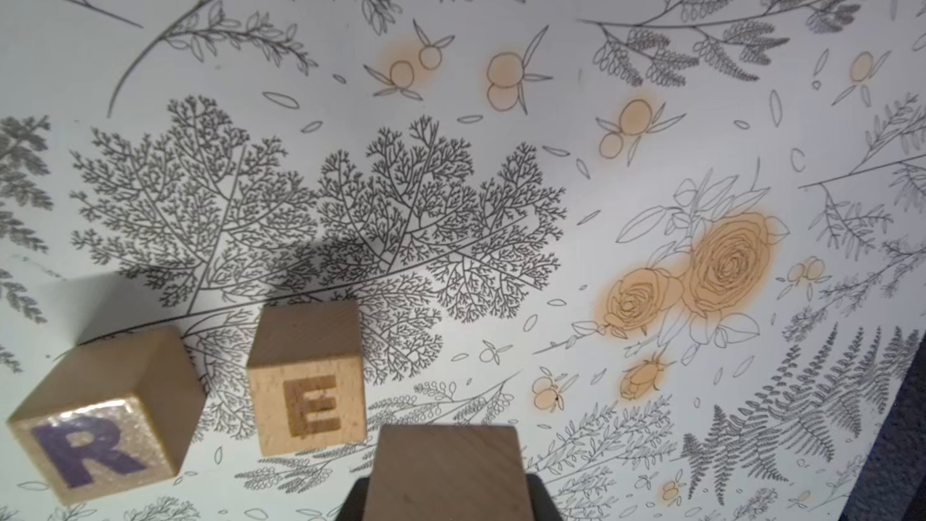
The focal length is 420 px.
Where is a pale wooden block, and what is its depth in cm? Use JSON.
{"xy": [307, 357], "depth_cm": 11.2}
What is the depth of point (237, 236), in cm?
12.3
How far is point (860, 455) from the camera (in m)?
0.249
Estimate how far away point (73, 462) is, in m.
0.106
